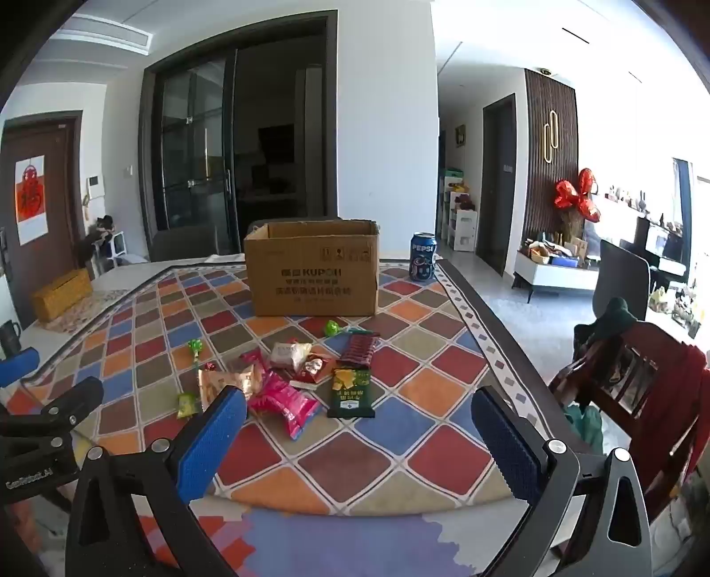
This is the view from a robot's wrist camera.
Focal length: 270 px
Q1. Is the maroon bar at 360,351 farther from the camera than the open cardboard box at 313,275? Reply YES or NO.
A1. NO

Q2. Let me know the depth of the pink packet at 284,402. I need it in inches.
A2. 10.5 inches

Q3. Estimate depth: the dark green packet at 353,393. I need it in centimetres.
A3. 30.9 centimetres

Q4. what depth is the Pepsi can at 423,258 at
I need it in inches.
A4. 24.5 inches

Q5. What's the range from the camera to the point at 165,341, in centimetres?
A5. 41.2 centimetres

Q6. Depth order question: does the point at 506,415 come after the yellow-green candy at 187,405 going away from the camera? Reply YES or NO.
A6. NO

